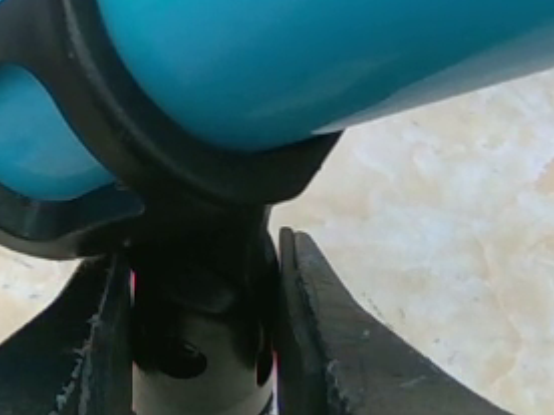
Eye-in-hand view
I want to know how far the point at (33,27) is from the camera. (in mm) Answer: Looks like 86 millimeters.
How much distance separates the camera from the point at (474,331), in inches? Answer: Depth: 12.8 inches.
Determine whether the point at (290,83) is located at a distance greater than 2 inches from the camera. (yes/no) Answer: yes
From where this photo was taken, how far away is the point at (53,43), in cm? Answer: Estimated at 8.5 centimeters.
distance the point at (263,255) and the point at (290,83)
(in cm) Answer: Around 5.0 centimeters, point to point.
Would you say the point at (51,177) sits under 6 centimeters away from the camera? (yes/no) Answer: no
